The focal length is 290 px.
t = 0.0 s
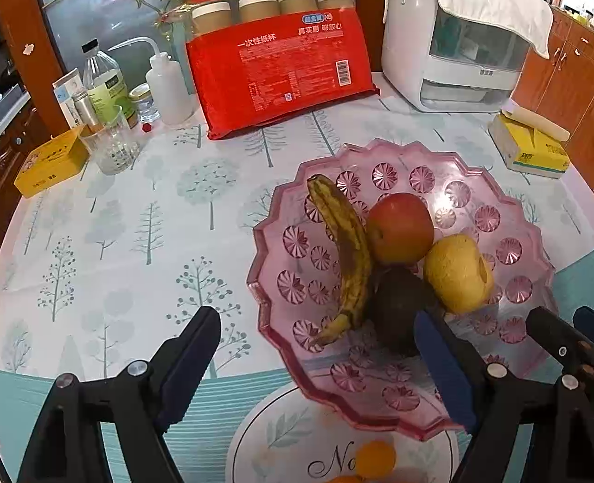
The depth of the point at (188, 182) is 356 millimetres.
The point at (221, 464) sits 185 millimetres from the camera.
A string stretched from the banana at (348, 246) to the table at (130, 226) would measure 272 millimetres.
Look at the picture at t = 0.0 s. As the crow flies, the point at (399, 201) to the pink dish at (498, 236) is 122 millimetres.
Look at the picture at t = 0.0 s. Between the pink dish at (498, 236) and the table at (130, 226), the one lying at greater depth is the table.
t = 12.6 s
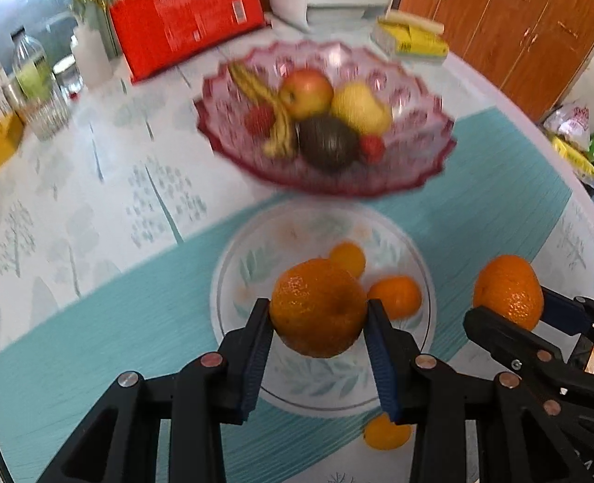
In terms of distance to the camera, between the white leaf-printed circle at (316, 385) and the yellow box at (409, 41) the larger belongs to the yellow box.
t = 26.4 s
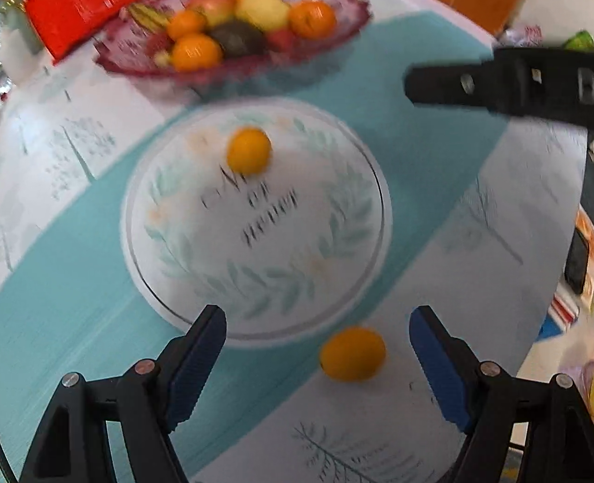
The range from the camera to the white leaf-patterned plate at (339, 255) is 189 millimetres.
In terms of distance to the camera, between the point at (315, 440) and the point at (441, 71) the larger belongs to the point at (315, 440).
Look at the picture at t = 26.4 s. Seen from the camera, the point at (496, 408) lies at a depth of 51 millimetres.
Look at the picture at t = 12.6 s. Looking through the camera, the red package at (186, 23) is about 341 millimetres away.
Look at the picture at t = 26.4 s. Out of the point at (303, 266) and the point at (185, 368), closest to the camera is the point at (185, 368).
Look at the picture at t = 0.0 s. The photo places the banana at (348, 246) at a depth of 246 millimetres.
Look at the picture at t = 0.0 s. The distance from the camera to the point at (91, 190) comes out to 367 millimetres.
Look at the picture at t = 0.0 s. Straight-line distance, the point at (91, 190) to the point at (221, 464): 420 millimetres.
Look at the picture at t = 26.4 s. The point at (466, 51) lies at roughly 309 millimetres from the camera.
